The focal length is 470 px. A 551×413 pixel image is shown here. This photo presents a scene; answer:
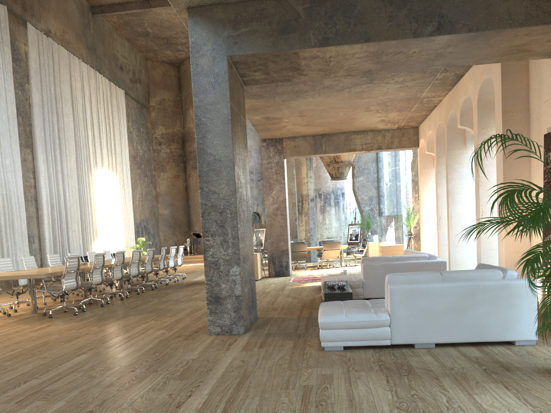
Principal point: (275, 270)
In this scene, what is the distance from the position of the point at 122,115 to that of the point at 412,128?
610 inches

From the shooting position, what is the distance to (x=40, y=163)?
15994 mm

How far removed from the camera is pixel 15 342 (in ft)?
19.7

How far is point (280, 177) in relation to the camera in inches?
517

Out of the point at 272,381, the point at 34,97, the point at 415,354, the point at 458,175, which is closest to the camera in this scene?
the point at 272,381

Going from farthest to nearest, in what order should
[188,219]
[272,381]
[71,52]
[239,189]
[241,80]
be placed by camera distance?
[188,219] > [71,52] > [241,80] > [239,189] > [272,381]

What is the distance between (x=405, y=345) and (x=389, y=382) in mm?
1189

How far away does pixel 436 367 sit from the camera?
393 centimetres

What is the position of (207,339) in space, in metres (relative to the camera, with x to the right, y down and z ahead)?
(-0.80, 0.80, 5.54)

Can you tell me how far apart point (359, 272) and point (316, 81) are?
6303mm

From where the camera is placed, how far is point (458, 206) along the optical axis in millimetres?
9986

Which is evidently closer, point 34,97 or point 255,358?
point 255,358

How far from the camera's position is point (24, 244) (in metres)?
15.0

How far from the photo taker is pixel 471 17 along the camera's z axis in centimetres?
517

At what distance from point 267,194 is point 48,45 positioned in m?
10.5

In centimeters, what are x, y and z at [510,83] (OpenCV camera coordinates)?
(338, -270, 680)

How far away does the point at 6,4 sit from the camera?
14.9 metres

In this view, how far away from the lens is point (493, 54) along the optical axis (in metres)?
5.87

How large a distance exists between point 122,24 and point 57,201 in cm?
1070

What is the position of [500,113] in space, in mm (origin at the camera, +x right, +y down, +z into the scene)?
(3285, -2293, 6915)

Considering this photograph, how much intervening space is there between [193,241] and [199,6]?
20495 mm

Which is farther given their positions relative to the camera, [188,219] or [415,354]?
[188,219]

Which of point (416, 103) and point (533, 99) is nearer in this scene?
point (533, 99)
